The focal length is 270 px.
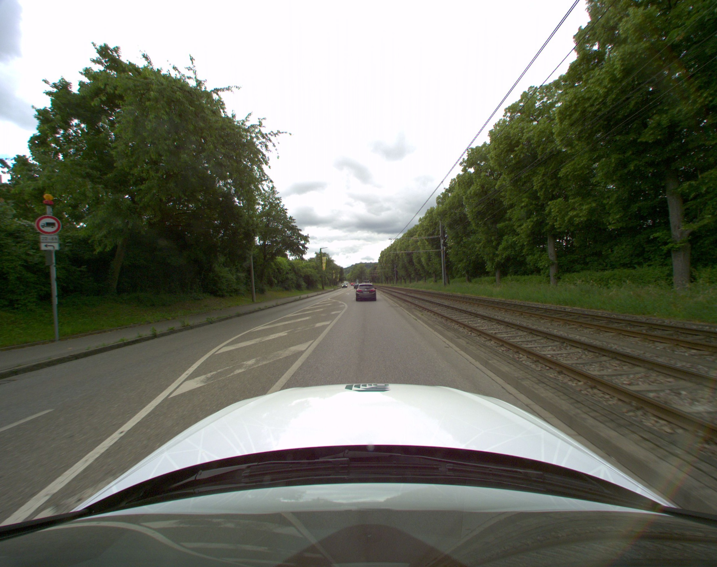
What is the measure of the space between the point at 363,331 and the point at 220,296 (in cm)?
1826

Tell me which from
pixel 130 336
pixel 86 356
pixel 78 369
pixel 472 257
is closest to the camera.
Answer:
pixel 78 369

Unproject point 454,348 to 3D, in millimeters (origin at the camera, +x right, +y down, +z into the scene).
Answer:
(2088, 1497, 6149)

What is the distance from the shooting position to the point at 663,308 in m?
8.93

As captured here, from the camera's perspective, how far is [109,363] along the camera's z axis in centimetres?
588

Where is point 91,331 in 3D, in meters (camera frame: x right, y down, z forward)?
(-9.80, 1.77, 9.67)

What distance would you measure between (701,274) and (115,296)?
26.8 metres

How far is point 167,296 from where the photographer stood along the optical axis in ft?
53.3

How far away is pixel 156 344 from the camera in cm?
803

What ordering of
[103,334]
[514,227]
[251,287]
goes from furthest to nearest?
[251,287], [514,227], [103,334]

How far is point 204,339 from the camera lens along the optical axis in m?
8.31

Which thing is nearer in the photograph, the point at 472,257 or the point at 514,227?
the point at 514,227

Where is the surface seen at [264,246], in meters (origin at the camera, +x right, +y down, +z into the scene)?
(-11.53, -4.11, 31.38)

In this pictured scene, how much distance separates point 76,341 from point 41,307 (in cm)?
403

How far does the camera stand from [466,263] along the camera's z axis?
33422 mm

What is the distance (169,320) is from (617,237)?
25.7m

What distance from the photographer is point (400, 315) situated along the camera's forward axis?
40.3 feet

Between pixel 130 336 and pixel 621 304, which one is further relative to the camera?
pixel 621 304

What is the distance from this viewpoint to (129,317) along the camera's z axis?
40.8 feet

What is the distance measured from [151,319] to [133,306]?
266 cm

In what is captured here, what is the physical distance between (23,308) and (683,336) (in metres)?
20.9

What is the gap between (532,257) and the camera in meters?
21.7

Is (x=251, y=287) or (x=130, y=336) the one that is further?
(x=251, y=287)
